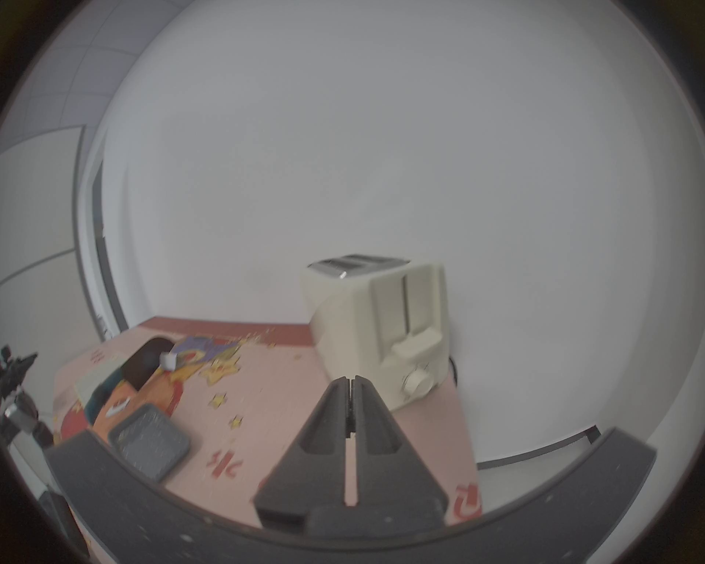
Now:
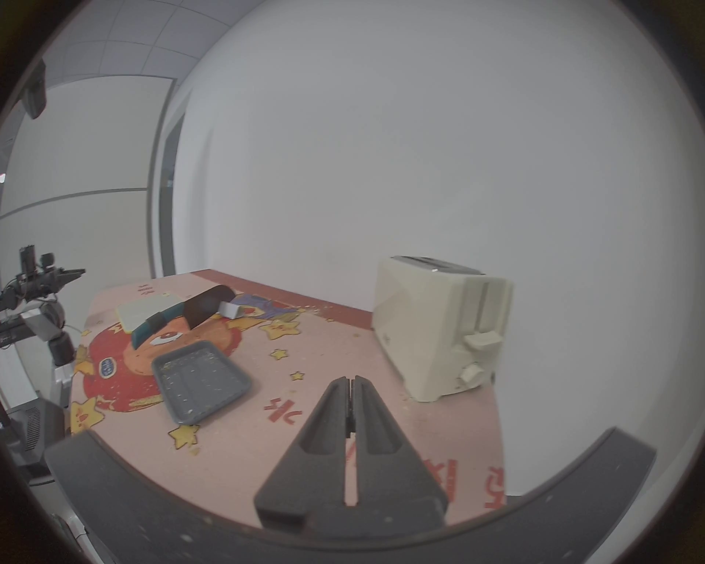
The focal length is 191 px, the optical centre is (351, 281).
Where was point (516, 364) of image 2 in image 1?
[480, 338]
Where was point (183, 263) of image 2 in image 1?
[132, 316]
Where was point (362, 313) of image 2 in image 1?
[303, 328]
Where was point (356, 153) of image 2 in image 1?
[260, 160]
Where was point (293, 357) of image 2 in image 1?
[232, 401]
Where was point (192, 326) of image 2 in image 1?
[138, 388]
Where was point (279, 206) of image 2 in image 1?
[199, 235]
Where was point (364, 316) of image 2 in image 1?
[306, 331]
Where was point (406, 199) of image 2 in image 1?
[318, 196]
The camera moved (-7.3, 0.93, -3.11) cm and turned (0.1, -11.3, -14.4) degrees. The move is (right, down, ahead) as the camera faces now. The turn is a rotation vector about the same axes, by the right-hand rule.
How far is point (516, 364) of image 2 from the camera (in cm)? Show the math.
Match in image 1: (480, 338)
Lens distortion: too large to triangulate
Depth ≈ 33.1 cm
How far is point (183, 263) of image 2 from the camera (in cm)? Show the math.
Match in image 1: (132, 316)
Lens distortion: too large to triangulate
Depth ≈ 111.8 cm
